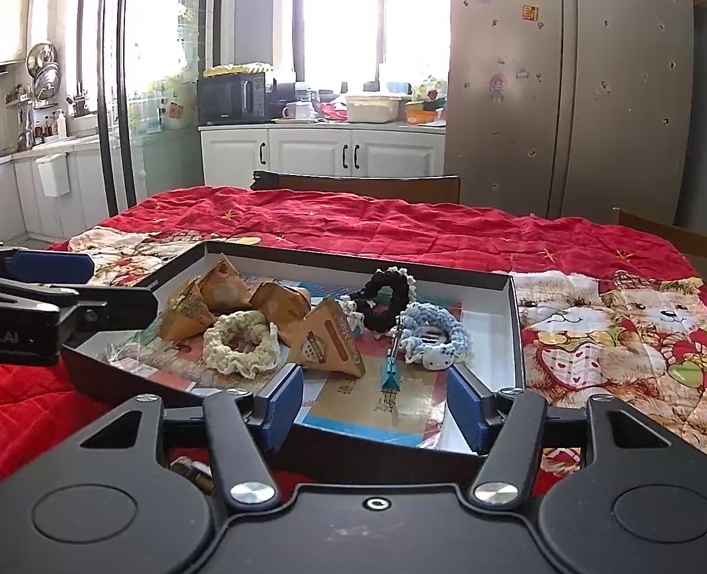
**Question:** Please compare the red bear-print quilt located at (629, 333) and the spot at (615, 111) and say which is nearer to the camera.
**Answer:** The red bear-print quilt located at (629, 333).

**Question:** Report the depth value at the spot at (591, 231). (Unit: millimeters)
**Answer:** 557 millimeters.

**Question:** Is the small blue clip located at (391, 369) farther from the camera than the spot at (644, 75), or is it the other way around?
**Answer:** The spot at (644, 75).

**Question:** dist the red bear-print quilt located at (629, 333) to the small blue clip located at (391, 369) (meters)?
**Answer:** 0.24 meters.

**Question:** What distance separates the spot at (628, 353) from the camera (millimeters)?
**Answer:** 292 millimeters.

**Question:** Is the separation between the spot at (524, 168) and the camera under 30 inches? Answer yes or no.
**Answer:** No.

